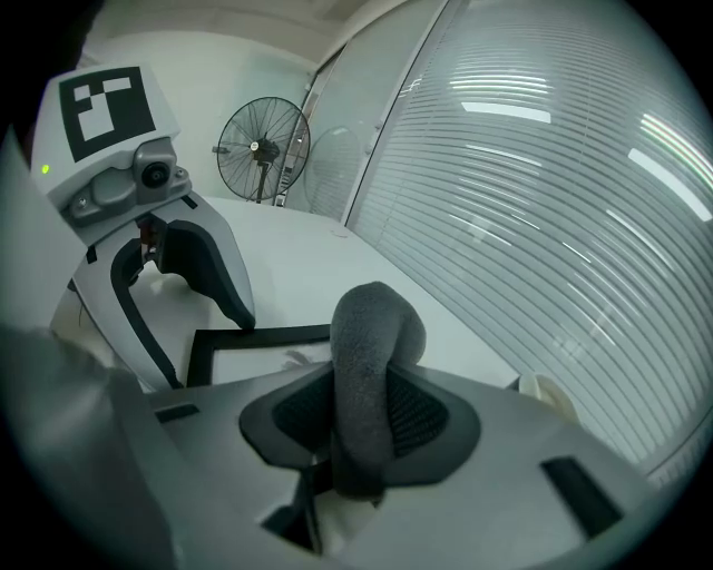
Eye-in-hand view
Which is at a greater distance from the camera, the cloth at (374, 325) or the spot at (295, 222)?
the spot at (295, 222)
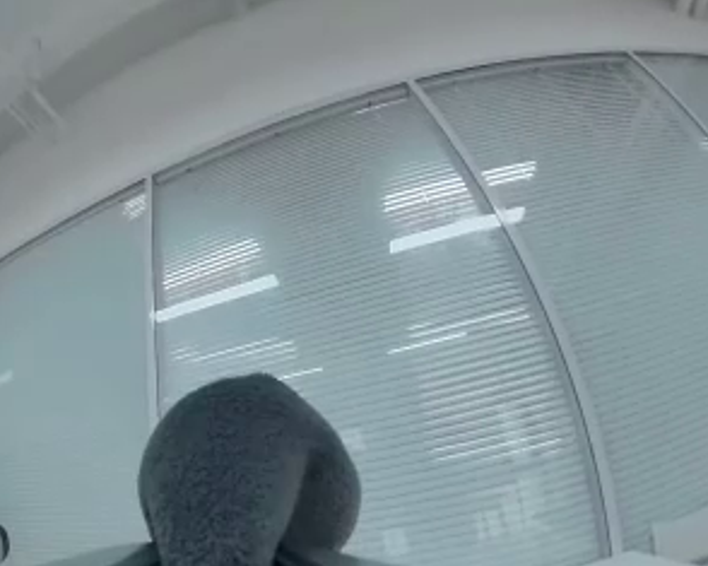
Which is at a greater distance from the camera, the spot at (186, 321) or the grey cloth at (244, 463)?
the spot at (186, 321)
